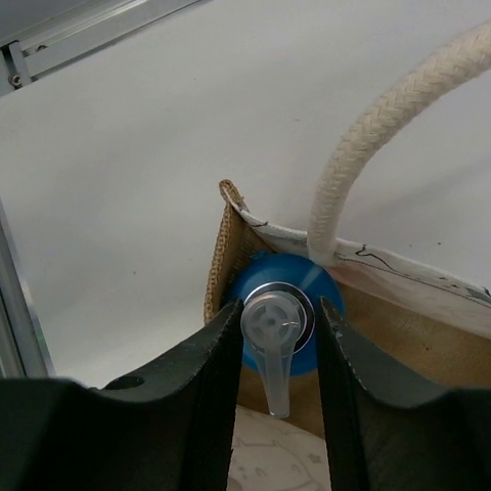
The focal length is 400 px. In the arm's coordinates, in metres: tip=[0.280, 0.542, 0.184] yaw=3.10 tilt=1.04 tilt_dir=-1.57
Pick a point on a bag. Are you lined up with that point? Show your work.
Bag: pixel (466, 345)
Spot straight below the gripper: (278, 303)
Error right in the image ≈ 0.126 m
Error up in the image ≈ -0.026 m
Image right, in the arm's axes = (cos(yaw), sin(yaw)) = (cos(3.10), sin(3.10)) = (-0.999, 0.042)
Image up, in the arm's axes = (-sin(yaw), cos(yaw)) = (-0.042, -0.999)
Move = error right × image right + error up × image up = 0.126 × (-0.999, 0.042) + (-0.026) × (-0.042, -0.999) = (-0.125, 0.031) m
Goal = tip + move = (0.280, 0.542) + (-0.125, 0.031) = (0.155, 0.573) m
Distance to move = √((-0.125)² + 0.031²) = 0.129 m
Lined up (within 0.02 m)? 0.129 ≥ 0.02, so no
